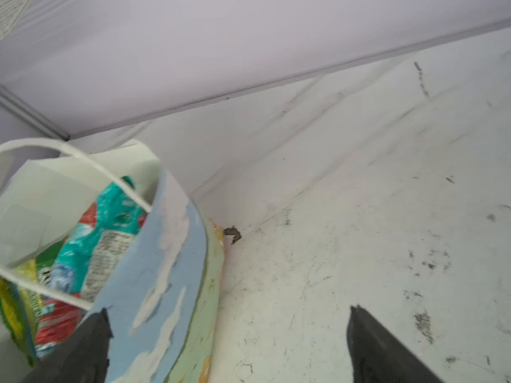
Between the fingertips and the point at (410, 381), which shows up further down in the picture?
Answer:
the point at (410, 381)
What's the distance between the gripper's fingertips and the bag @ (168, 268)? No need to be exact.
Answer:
6 in
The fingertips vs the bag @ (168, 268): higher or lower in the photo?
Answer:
lower
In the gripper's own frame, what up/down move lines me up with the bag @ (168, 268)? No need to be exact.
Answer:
3 in down
